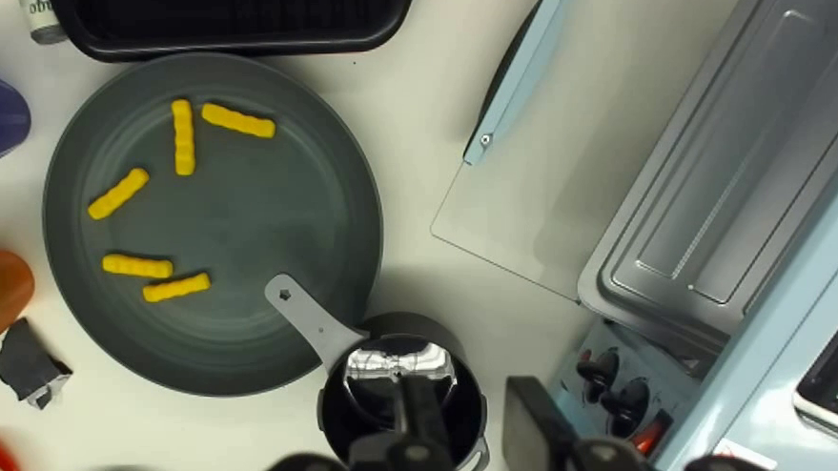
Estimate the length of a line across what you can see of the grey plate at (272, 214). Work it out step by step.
Real span ~ 25.1 cm
Opposite edges: (97, 342), (325, 104)
Apparent span = sqrt((325 - 97)**2 + (342 - 104)**2) = 330 px
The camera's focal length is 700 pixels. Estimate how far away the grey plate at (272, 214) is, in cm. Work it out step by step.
Distance from the camera = focal length * real span / apparent span = 700 * 25.1 / 330 = 53.2 cm
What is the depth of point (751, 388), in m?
0.338
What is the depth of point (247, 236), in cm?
54.0
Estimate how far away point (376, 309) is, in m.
0.558
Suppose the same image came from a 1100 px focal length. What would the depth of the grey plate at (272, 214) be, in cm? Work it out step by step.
Distance from the camera = focal length * real span / apparent span = 1100 * 25.1 / 330 = 83.7 cm
